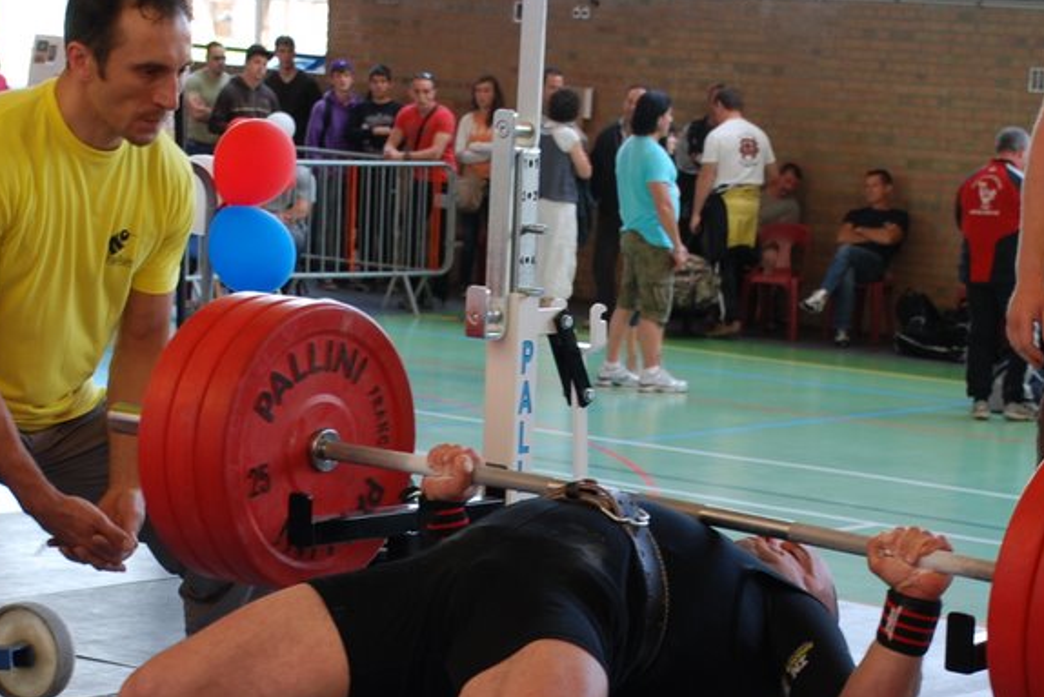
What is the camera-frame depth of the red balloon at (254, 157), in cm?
605.1
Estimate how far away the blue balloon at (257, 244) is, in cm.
622.3
